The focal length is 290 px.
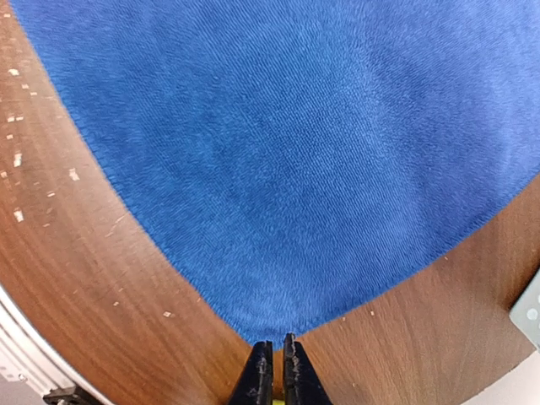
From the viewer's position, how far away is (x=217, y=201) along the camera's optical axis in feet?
0.41

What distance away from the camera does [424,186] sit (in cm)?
13.1

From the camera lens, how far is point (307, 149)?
12.2 cm

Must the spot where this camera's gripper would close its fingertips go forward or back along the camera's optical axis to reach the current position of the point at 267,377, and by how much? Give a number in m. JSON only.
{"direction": "back", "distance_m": 0.019}

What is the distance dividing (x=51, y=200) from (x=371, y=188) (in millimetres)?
162

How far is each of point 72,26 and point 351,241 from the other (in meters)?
0.17

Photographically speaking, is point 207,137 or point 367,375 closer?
point 207,137

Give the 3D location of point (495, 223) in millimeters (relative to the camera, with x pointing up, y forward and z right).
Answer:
(-14, 144, 141)

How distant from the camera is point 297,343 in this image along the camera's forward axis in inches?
3.38

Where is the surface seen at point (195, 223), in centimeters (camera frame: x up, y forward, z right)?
(-1.0, 12.8, -3.6)

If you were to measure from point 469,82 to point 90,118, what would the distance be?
7.33 inches

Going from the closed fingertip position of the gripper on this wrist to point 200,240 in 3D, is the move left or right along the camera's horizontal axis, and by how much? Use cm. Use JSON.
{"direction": "left", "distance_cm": 3.6}

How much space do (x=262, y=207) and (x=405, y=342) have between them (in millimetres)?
141

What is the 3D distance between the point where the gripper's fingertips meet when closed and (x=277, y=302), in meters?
0.05

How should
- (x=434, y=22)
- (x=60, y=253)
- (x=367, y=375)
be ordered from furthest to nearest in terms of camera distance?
1. (x=367, y=375)
2. (x=60, y=253)
3. (x=434, y=22)

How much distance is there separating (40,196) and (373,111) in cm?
17.2

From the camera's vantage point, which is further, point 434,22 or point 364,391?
point 364,391

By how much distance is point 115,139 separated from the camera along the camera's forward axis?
113mm

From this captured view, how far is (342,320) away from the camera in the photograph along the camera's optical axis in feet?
0.51

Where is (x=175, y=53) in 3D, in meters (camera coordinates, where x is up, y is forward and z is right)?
(0.061, 0.104, -0.041)

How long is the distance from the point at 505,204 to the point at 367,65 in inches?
4.96

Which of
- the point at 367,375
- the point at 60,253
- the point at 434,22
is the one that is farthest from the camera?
the point at 367,375

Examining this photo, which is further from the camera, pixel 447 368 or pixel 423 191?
pixel 447 368

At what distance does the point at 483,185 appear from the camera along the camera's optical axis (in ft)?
0.44

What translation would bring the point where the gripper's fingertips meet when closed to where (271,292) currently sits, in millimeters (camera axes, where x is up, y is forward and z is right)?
(7, 51, -3)

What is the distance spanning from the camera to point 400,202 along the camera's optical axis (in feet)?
0.44

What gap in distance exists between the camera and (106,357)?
0.508 ft
